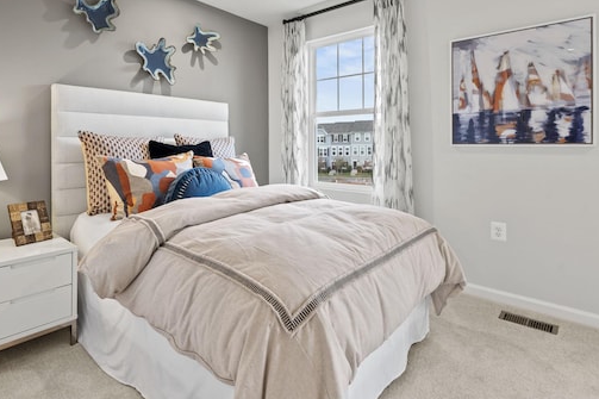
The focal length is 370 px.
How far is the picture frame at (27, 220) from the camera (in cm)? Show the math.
Edge pixels: (27, 202), (33, 243)
Real size ≈ 24.2 cm
Apparent size = √((33 − 27)² + (243 − 202)²) = 41 px
Distance from the camera = focal length × real size ÷ apparent size = 370 × 24.2 ÷ 41 = 218.4 cm
